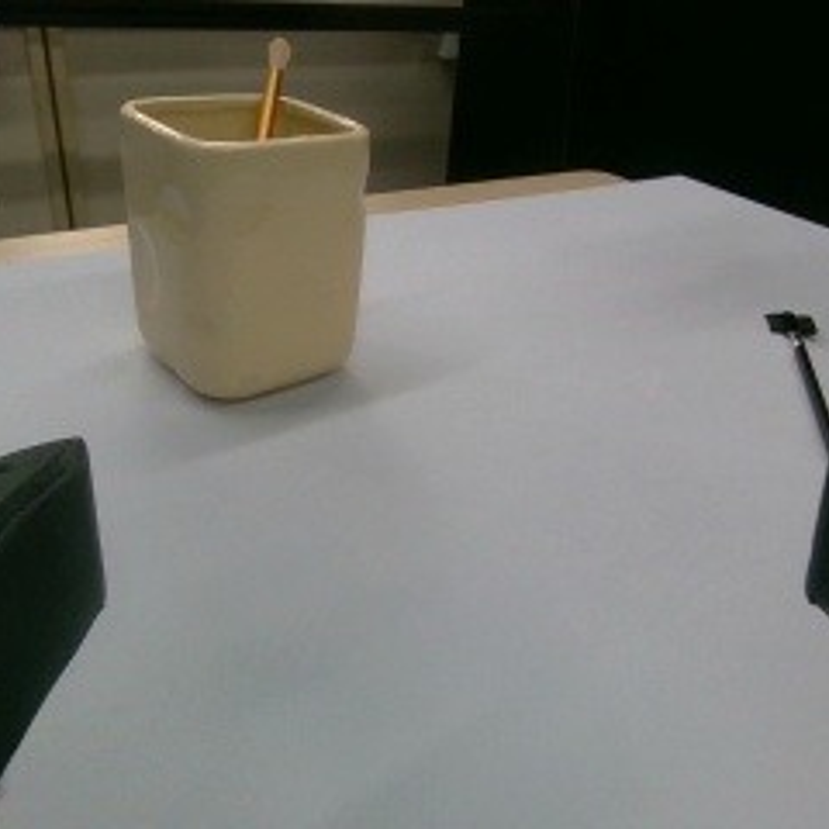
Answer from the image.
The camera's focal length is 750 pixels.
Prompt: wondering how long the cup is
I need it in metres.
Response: 0.138

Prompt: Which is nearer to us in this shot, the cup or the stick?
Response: cup

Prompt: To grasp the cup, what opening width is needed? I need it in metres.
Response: 0.095

